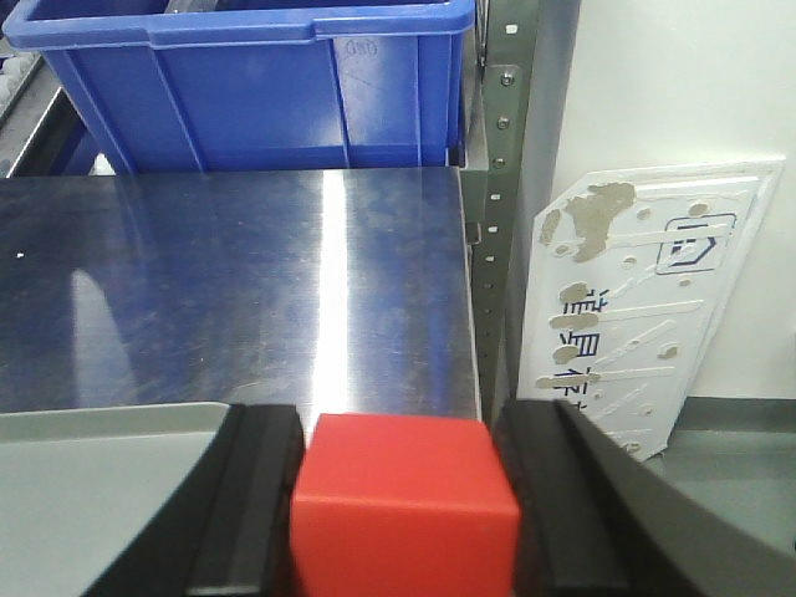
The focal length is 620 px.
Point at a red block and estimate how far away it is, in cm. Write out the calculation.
Pixel: (407, 510)
Opposite edges: (292, 505), (516, 505)
Apparent size = 516 - 292 = 224 px
Actual size ≈ 3.2 cm
Depth = focal length × actual size / apparent size = 620 × 3.2 / 224 = 8.9 cm
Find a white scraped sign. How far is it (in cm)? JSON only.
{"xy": [639, 249], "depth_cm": 87.8}
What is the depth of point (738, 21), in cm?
69.0
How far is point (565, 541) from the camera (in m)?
0.080
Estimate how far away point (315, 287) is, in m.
0.450
